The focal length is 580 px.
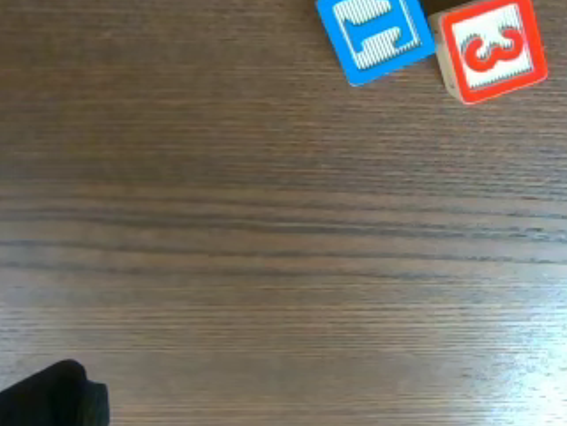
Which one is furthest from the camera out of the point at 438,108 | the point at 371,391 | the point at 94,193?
the point at 371,391

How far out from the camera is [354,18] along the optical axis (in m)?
0.178

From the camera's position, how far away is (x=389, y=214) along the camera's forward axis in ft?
0.756

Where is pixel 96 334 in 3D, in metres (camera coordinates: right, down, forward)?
(-0.078, 0.051, 0.260)

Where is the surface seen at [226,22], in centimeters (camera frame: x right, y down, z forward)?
(-2.0, -7.0, 21.2)

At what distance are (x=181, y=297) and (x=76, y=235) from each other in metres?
0.048

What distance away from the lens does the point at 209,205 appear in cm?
23.6

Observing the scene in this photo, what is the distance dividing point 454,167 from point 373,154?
0.033 meters

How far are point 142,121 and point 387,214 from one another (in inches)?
4.01

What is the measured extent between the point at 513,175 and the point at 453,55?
67mm

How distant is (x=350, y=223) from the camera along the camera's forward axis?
23.3 cm

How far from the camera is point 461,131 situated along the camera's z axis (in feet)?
0.709

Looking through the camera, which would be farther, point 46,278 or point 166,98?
point 46,278

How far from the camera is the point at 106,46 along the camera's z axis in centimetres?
21.9

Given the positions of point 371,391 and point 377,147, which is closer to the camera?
point 377,147

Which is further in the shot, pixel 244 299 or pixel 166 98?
pixel 244 299

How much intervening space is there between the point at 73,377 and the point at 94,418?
0.011 m

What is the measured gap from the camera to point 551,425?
0.257m

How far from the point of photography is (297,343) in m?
0.254

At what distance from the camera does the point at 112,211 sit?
0.241m

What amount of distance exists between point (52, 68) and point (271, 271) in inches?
4.45

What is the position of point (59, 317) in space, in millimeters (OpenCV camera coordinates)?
(-92, 43, 258)

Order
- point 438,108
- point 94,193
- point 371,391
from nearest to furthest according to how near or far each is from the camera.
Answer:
point 438,108 → point 94,193 → point 371,391
